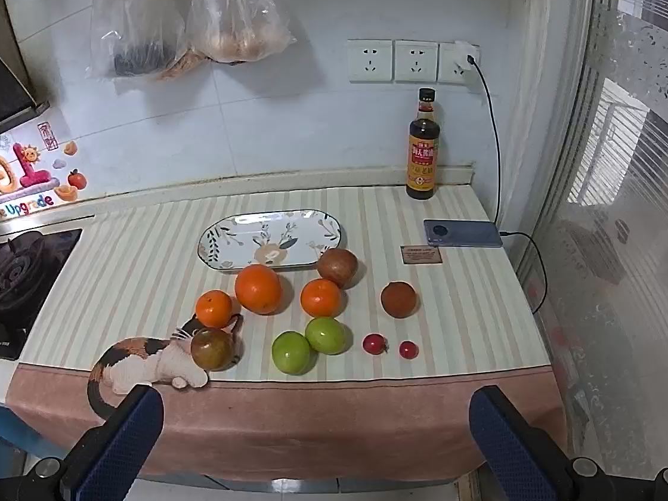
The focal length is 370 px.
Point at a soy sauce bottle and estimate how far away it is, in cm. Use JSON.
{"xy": [423, 152], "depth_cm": 70.2}
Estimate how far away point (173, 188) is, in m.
0.841
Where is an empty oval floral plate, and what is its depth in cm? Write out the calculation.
Pixel: (271, 240)
Opposite edges: (197, 245), (346, 236)
Span in pixels = sqrt((346 - 197)^2 + (245 - 236)^2) = 149 px
Real span: about 29.5 cm
Distance from the camera = focal length * real span / span in pixels = 370 * 29.5 / 149 = 73.3 cm
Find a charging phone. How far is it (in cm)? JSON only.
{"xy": [463, 233], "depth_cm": 70.2}
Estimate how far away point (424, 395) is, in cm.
49.6
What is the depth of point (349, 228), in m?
0.744
